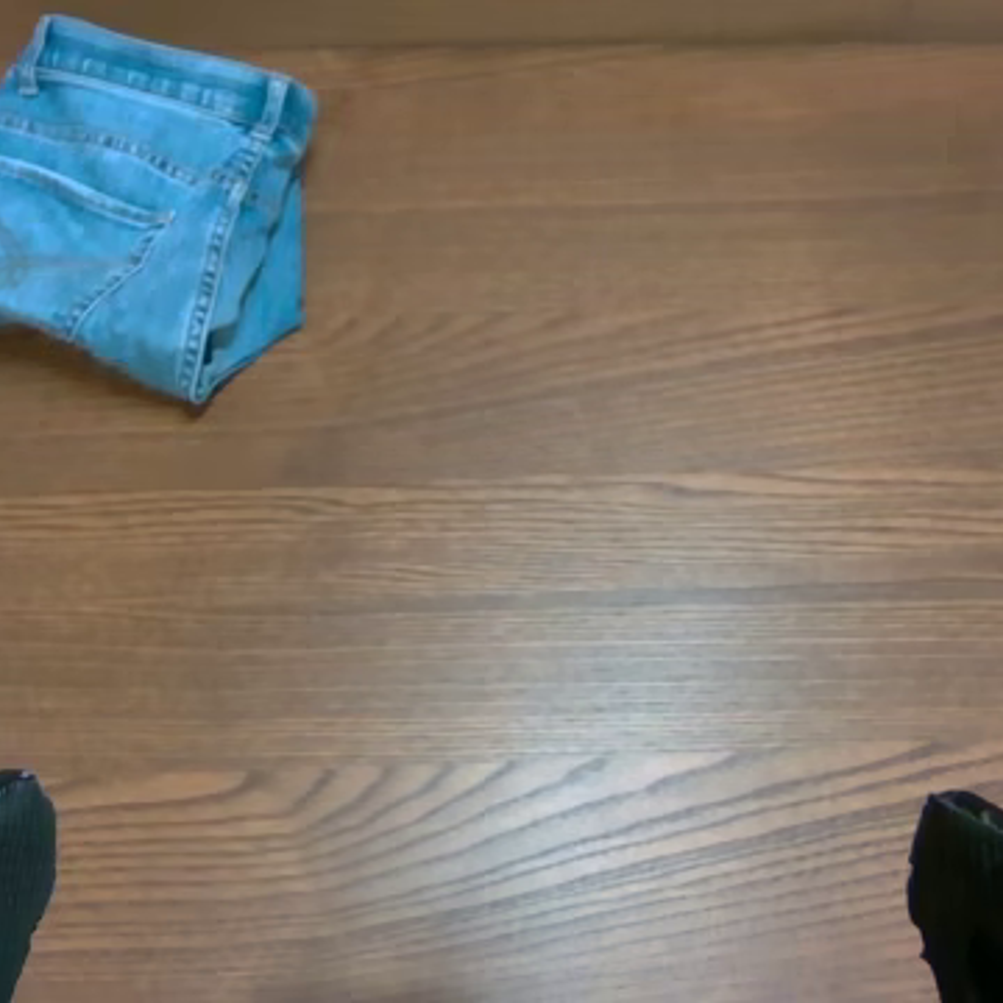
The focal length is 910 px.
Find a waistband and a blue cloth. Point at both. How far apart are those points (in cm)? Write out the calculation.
Waistband: pixel (252, 96), depth: about 57.5 cm
Blue cloth: pixel (98, 232), depth: about 54.3 cm
Offset in the image plane: about 12.8 cm
Depth offset = 57.5 - 54.3 = 3.2 cm
Total distance = sqrt(offset in the image plane^2 + depth offset^2) = sqrt(12.8^2 + 3.2^2) = 13.2 cm
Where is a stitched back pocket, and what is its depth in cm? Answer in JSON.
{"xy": [29, 240], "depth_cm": 53.1}
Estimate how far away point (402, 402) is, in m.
0.56
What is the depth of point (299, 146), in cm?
59.1
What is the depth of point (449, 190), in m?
0.63
